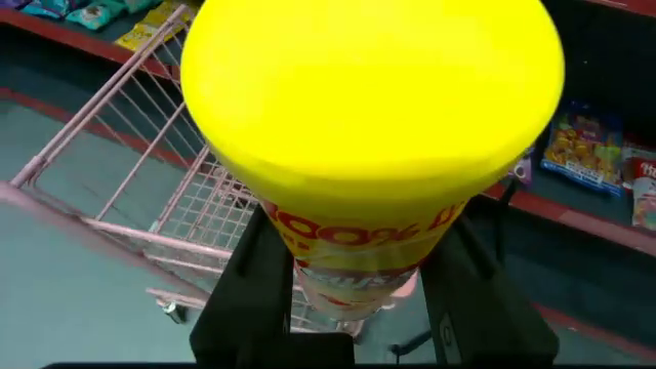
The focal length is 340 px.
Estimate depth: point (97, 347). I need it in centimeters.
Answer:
It's about 97.7 cm away.
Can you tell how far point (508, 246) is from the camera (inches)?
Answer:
The camera is 41.9 in from point (508, 246).
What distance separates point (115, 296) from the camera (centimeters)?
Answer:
Close to 104.7 cm.
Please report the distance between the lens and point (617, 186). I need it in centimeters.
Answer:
Its depth is about 68.3 cm.
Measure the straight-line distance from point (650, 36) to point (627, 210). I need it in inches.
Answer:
~13.8 in
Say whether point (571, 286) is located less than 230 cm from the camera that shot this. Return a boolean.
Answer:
True
